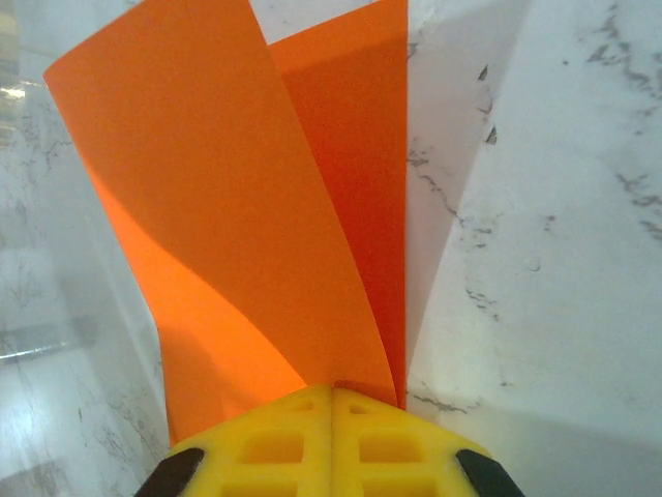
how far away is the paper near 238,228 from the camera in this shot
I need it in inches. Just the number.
4.2
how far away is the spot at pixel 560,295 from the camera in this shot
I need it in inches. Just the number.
2.4
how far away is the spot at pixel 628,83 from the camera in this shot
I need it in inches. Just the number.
2.1
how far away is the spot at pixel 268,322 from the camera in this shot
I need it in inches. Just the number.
4.1
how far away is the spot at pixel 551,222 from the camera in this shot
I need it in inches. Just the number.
2.4
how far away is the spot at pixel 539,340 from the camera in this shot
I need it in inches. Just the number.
2.5
